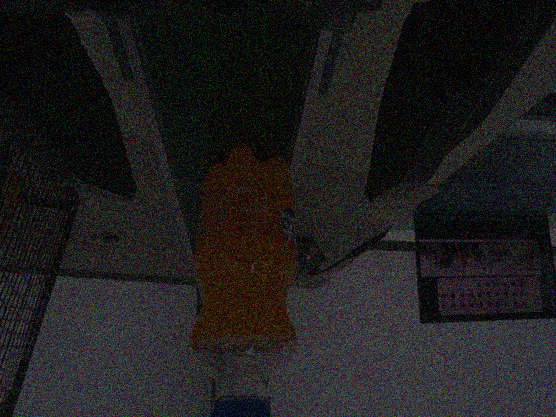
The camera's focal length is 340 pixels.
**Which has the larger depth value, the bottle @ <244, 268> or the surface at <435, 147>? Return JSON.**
{"estimate": "bottle @ <244, 268>"}

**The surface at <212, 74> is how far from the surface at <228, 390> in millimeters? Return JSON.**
{"estimate_mm": 162}

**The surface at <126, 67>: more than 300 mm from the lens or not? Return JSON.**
{"estimate": false}

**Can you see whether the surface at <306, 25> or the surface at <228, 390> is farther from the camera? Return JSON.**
{"estimate": "surface at <228, 390>"}

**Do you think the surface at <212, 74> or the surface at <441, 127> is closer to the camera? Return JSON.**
{"estimate": "surface at <441, 127>"}

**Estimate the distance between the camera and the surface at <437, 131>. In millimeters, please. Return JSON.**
{"estimate_mm": 64}

